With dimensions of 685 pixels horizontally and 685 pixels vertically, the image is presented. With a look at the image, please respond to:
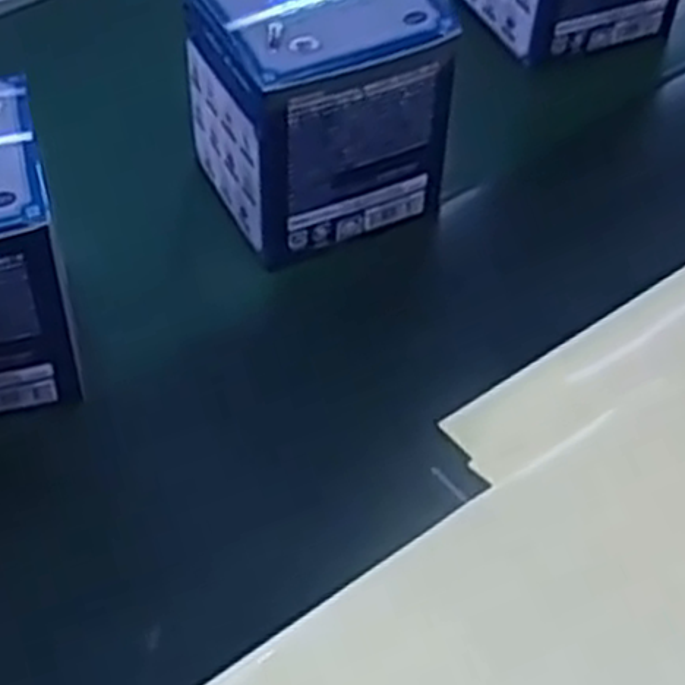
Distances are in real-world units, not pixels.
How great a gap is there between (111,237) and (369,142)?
21.2 centimetres

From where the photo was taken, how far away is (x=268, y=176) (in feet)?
1.40

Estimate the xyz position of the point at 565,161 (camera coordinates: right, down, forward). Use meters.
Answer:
(0.115, -0.094, 0.590)

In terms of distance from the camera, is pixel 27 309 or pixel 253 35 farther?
pixel 253 35

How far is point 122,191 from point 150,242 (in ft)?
0.11

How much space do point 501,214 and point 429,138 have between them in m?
0.12

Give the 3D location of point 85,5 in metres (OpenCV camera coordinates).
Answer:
(-0.136, -0.179, 0.583)

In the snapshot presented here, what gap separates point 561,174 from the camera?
58.9 cm

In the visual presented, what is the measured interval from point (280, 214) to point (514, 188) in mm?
173

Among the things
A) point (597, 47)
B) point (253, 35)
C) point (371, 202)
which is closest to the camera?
point (253, 35)

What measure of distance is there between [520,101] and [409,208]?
123 mm

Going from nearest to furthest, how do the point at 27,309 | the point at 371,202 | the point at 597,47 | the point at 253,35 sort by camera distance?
the point at 27,309 < the point at 253,35 < the point at 371,202 < the point at 597,47

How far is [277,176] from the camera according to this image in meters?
0.43

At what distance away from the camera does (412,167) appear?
1.495ft

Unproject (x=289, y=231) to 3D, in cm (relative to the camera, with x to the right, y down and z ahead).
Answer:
(-2.2, -4.4, 44.9)

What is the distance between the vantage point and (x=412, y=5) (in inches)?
16.59

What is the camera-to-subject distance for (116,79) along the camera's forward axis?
0.60 metres

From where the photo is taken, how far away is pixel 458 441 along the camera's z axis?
0.40 metres

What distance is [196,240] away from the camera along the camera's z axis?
23.59 inches

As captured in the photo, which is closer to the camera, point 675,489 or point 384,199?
point 675,489

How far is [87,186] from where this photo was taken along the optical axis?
0.59m

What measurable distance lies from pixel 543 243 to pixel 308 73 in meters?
0.23
